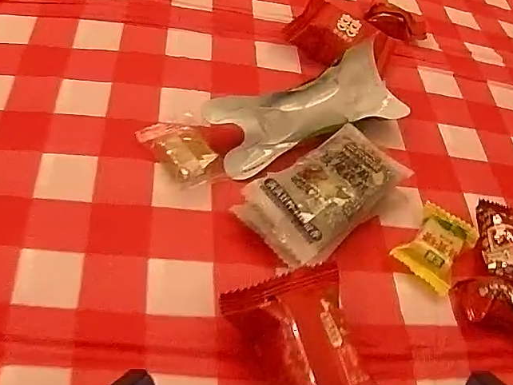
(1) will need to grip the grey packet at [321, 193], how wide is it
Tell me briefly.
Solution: That'd be about 1.6 in.
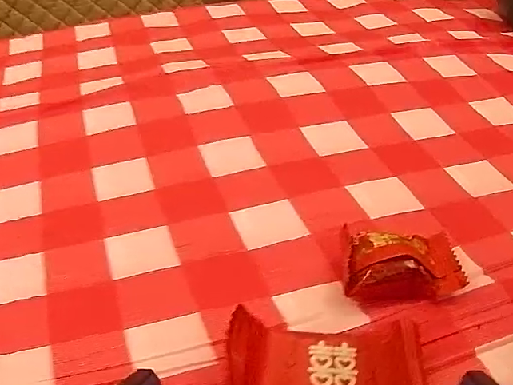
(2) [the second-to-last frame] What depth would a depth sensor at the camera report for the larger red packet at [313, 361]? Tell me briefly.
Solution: Roughly 8.1 in.
